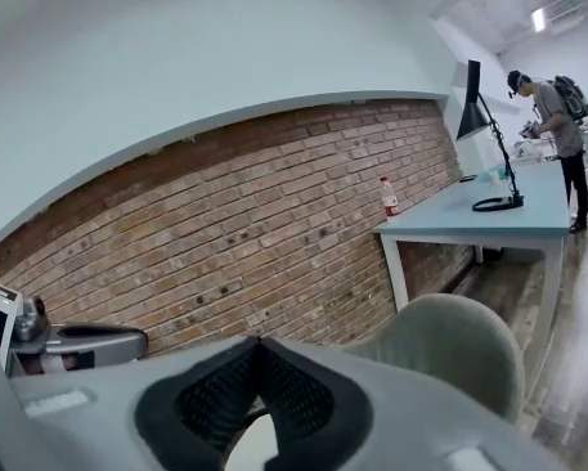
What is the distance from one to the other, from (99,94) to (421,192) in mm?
1737

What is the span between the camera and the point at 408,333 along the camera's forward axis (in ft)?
1.122

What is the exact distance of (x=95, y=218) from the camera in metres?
0.537

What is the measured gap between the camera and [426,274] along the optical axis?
120.4 cm

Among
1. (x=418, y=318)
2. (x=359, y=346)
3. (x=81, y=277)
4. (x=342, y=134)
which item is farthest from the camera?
(x=342, y=134)

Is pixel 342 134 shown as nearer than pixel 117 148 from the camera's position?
No

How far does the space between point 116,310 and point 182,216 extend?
0.499 metres

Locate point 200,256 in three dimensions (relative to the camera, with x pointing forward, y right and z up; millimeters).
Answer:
(704, -368, -84)

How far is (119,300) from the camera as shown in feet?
1.874

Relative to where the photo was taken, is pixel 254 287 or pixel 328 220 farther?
pixel 328 220

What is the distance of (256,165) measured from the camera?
79.0cm

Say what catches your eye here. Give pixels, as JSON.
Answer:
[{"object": "cushion", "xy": [250, 465]}, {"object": "backrest", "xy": [461, 336]}]

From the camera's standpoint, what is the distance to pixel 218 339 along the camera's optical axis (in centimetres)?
72.6

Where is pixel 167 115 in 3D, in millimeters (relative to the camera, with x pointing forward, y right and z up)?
(537, -428, 439)

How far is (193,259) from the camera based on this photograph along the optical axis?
2.278 feet

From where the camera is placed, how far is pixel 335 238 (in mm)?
926

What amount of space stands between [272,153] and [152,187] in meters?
0.523

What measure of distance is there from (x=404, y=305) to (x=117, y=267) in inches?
56.50
